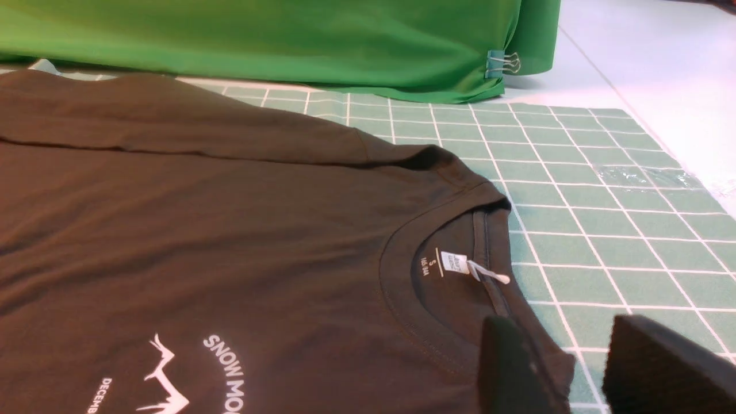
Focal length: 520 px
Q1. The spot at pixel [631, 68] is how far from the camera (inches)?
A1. approximately 28.4in

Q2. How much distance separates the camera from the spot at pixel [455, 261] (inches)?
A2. approximately 15.1in

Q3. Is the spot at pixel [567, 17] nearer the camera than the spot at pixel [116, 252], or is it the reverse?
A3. the spot at pixel [116, 252]

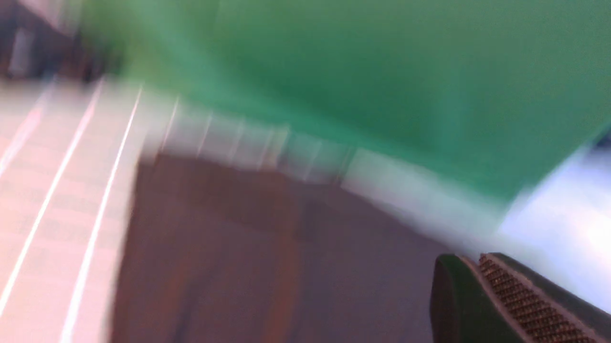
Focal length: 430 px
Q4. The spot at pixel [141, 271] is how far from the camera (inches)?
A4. approximately 13.8in

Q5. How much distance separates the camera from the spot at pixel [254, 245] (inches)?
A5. approximately 16.2in

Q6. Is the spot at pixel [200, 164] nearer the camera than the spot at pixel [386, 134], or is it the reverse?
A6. the spot at pixel [200, 164]

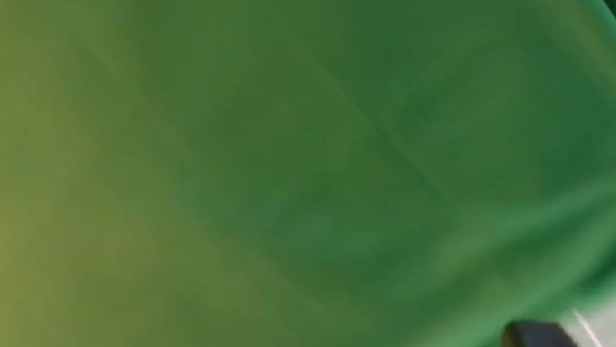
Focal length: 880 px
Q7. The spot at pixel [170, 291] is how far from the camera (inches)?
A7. approximately 27.2in

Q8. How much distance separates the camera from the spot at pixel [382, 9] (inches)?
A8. approximately 24.0in

